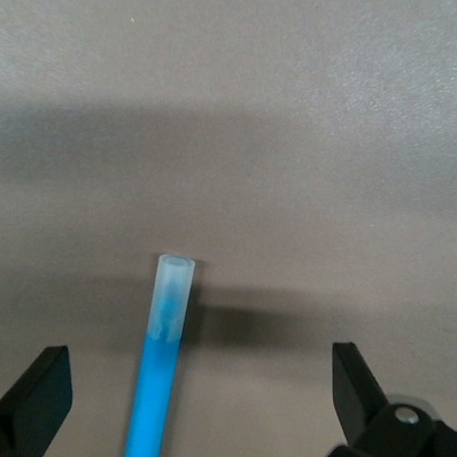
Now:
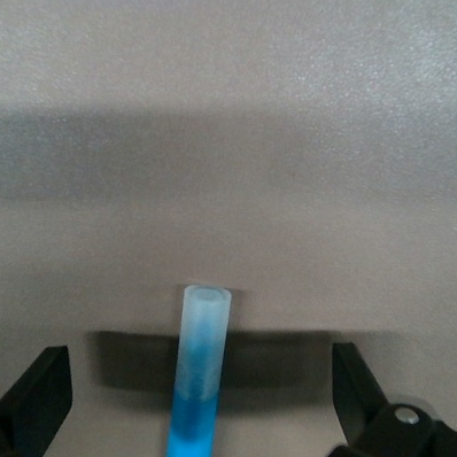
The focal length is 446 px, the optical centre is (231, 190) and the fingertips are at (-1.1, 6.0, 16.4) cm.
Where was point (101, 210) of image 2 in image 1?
[99, 191]
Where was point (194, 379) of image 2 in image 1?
[162, 326]
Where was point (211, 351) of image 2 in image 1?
[177, 305]
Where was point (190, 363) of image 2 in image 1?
[159, 314]
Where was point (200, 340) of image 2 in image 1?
[168, 296]
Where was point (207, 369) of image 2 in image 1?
[172, 318]
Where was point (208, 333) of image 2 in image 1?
[175, 291]
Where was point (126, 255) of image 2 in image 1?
[117, 227]
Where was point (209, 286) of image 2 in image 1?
[180, 256]
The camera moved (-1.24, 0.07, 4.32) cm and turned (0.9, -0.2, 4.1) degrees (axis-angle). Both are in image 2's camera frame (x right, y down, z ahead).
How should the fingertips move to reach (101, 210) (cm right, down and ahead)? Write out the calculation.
In image 1: (99, 191)
Lens distortion: small
Corrected for the turn = (99, 191) rotated by (-0.9, 0.2, -4.1) degrees = (101, 207)
Shift in y = 207 - 210 = -3 px, too small to triangulate
Depth ~ 14.6 cm
Right of the camera = (x - centre x) * depth / focal length = (101 - 231) * 14.6 / 446 = -4.3 cm
Down from the camera = (y - centre y) * depth / focal length = (210 - 190) * 14.6 / 446 = 0.7 cm
Offset = (right, down, depth) - fingertips = (-4.3, 0.7, 14.6) - (-1.1, 6.0, 16.4) = (-3.2, -5.3, -1.8) cm
Between the fingers? no
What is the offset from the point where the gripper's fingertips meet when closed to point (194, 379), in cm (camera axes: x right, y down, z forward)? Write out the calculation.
In image 1: (162, 326)
Lens distortion: small
Corrected for the turn = (162, 326) rotated by (-0.9, 0.2, -4.1) degrees = (173, 338)
Shift in y = 338 - 379 = -41 px
Pixels from centre = 338 - 190 = 148 px
Depth = (focal length * move down - pixels from centre * move ahead) / shift = (446 * 0.07 - 148 * 4.32) / (-41) = (31.22 - 639.36) / (-41) = -608.14 / (-41) = 14.8 cm
Right of the camera = (x - centre x) * depth / focal length = (194 - 231) * 14.8 / 446 = -1.2 cm
Down from the camera = (y - centre y) * depth / focal length = (379 - 190) * 14.8 / 446 = 6.3 cm
Offset = (right, down, depth) - fingertips = (-1.2, 6.3, 14.8) - (-1.1, 6.0, 16.4) = (-0.1, 0.3, -1.6) cm
Between the fingers? yes
